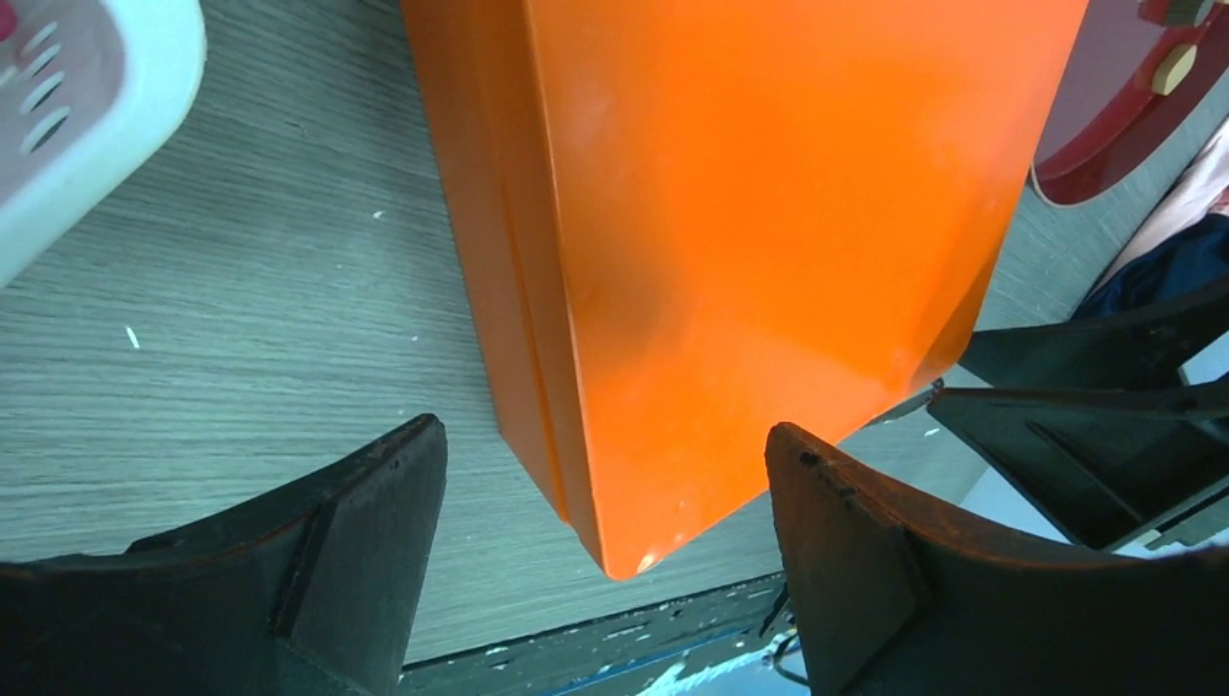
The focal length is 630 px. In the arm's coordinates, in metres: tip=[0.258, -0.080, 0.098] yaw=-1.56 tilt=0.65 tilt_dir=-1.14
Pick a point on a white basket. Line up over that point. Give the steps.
White basket: pixel (100, 57)
Spot straight below the gripper: (564, 387)
Error right in the picture ≈ -0.066 m
Error up in the picture ≈ 0.087 m
Picture right, in the arm's axes = (cos(yaw), sin(yaw)) = (cos(-1.56), sin(-1.56)) = (0.011, -1.000)
Picture up, in the arm's axes = (-sin(yaw), cos(yaw)) = (1.000, 0.011)
Move = error right * picture right + error up * picture up = -0.066 * (0.011, -1.000) + 0.087 * (1.000, 0.011) = (0.086, 0.067) m
Goal = tip + move = (0.258, -0.080) + (0.086, 0.067) = (0.344, -0.013) m
Length of the move = sqrt(0.086^2 + 0.067^2) = 0.109 m
Already lined up (within 0.02 m)? 0.109 >= 0.02, so no
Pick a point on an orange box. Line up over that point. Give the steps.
Orange box: pixel (731, 167)
Spot straight below the gripper: (564, 387)
Error right in the picture ≈ 0.042 m
Error up in the picture ≈ 0.053 m
Picture right, in the arm's axes = (cos(yaw), sin(yaw)) = (cos(-1.56), sin(-1.56)) = (0.011, -1.000)
Picture up, in the arm's axes = (-sin(yaw), cos(yaw)) = (1.000, 0.011)
Move = error right * picture right + error up * picture up = 0.042 * (0.011, -1.000) + 0.053 * (1.000, 0.011) = (0.053, -0.041) m
Goal = tip + move = (0.258, -0.080) + (0.053, -0.041) = (0.311, -0.121) m
Length of the move = sqrt(0.053^2 + (-0.041)^2) = 0.067 m
Already lined up (within 0.02 m)? 0.067 >= 0.02, so no
